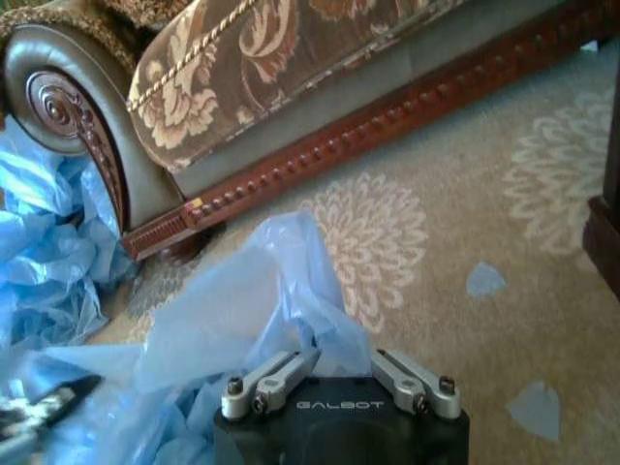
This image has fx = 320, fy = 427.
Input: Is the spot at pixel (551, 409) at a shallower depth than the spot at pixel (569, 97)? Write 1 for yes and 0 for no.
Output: 1
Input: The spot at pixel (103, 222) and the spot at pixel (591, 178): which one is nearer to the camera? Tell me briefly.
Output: The spot at pixel (591, 178) is nearer the lens.
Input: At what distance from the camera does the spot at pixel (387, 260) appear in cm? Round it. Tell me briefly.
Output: The camera is 68 centimetres from the spot at pixel (387, 260).
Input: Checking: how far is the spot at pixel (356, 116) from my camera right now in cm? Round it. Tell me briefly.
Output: Roughly 77 centimetres from the viewpoint.
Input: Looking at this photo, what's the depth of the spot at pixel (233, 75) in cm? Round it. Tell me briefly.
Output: That's 66 centimetres.
